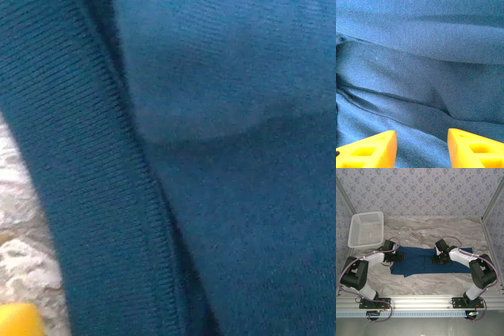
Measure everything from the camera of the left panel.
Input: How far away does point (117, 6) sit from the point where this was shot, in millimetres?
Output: 87 millimetres
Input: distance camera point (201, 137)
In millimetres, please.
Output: 92 millimetres
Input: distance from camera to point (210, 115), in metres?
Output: 0.090 metres
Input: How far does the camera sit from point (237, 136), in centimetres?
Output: 9.4 centimetres
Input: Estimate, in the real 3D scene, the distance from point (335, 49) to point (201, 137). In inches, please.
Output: 1.3 inches
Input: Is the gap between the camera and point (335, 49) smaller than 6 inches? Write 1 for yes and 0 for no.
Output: 1
